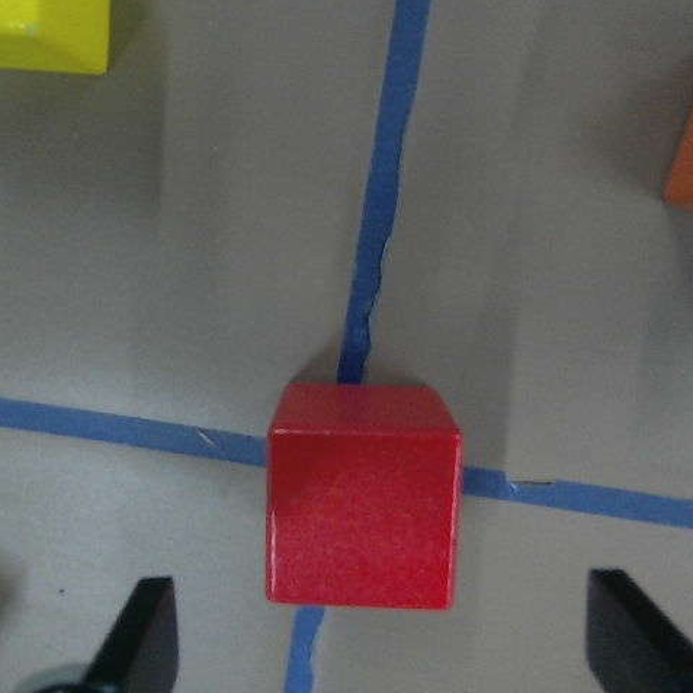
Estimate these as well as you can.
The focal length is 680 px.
Sliding the yellow cube at [38, 32] straight sideways in the image until it meets the red block at [363, 481], which direction would it travel: right or left?
Options: right | left
Answer:
right
Tap the red block at [363, 481] on its side farthest from the yellow cube at [38, 32]. Does it scoot right or left as the camera sees it?
Options: left | right
Answer:
left
A caption banner slides in from one edge of the photo. From which edge, top or bottom, must it come to cover the yellow cube at [38, 32] before the red block at [363, 481]?
Options: top | bottom
Answer:
top
